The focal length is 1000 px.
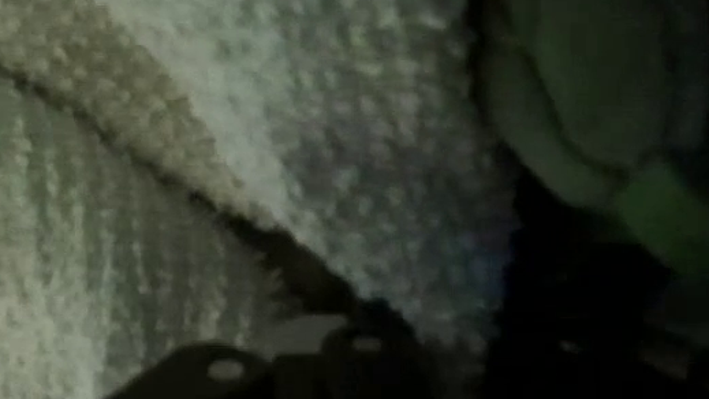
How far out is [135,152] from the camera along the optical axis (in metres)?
0.157

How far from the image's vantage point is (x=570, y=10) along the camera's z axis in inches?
5.14

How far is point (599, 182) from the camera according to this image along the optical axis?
0.449 feet

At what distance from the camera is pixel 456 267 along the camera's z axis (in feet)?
0.481

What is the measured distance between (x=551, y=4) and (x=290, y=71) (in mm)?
35

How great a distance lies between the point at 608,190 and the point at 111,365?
7.6 centimetres

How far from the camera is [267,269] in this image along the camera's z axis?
0.160 m

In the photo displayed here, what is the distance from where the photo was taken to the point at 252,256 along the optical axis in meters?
0.160

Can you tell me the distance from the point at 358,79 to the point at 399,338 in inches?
1.37

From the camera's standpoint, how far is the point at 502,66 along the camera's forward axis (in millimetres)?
137

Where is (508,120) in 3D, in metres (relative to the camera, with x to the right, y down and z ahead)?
(0.020, -0.011, 0.137)

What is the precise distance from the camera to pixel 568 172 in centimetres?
13.7

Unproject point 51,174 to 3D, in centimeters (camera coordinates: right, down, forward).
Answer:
(-4.7, -0.4, 15.0)

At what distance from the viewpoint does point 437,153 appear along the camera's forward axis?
0.461ft

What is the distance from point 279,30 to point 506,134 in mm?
34

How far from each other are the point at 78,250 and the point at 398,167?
0.050 meters

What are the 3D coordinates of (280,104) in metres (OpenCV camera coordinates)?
(-0.010, -0.013, 0.137)
